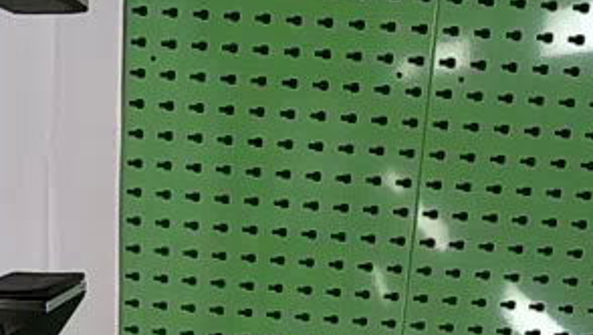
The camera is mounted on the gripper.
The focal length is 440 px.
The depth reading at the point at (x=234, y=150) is 0.71m.
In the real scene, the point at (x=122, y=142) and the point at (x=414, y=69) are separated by 0.49m, point to point.
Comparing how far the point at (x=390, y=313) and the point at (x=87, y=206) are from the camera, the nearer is the point at (x=87, y=206).
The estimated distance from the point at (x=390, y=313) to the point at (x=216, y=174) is 0.38m.
